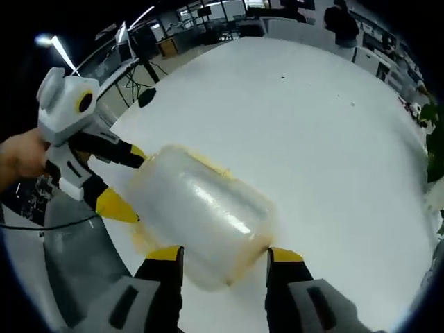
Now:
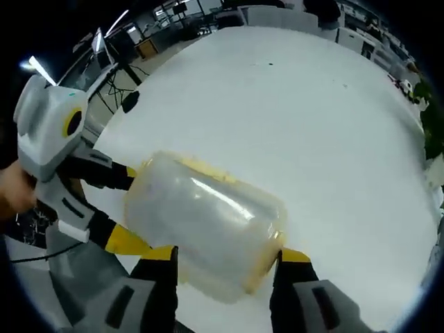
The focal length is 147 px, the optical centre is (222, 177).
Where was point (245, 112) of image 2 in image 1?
[252, 118]
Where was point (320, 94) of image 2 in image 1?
[325, 109]
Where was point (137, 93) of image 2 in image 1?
[153, 90]
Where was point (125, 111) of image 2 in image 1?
[141, 105]
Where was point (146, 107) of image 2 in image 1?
[160, 104]
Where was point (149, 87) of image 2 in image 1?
[166, 85]
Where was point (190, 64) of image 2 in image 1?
[207, 68]
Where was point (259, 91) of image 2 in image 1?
[267, 101]
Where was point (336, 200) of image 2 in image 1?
[328, 208]
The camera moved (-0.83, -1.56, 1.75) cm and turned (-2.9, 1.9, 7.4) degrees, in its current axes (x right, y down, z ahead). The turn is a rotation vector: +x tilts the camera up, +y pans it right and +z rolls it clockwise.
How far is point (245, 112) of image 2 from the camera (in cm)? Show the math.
Match in image 1: (252, 118)
Lens distortion: too large to triangulate
Depth by eye ≈ 24.4 cm
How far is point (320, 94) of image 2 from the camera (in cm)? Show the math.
Match in image 1: (325, 109)
Lens distortion: too large to triangulate
Depth by eye ≈ 21.7 cm
